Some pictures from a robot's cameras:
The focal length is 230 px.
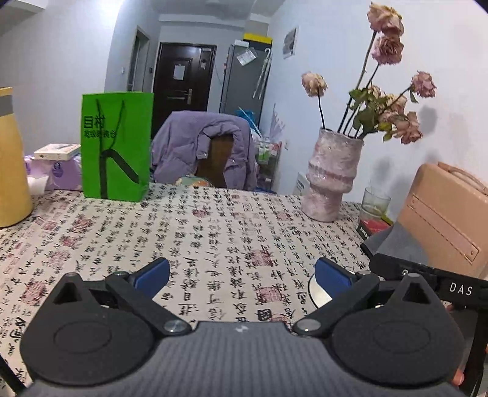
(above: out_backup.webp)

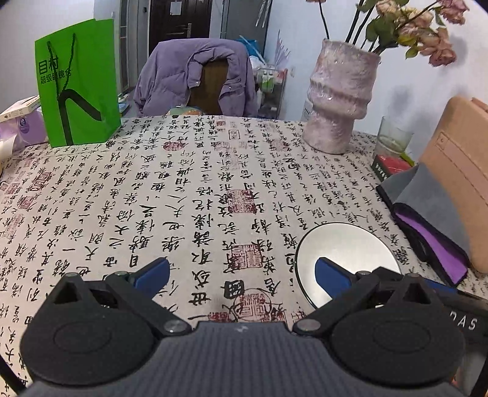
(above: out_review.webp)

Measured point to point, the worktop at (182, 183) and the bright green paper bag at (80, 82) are 0.3 m apart.
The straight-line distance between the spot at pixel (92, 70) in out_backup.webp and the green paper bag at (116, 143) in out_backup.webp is 2.5 m.
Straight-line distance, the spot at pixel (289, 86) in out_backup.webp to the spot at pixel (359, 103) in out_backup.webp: 1.8 m.
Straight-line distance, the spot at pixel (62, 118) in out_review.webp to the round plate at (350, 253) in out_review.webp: 0.6 m.
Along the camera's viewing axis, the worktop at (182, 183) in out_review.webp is 0.3 m out.
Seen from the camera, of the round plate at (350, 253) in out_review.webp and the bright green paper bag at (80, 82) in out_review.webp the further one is the bright green paper bag.
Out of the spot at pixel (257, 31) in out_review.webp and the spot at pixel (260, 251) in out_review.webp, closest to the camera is the spot at pixel (260, 251) in out_review.webp.
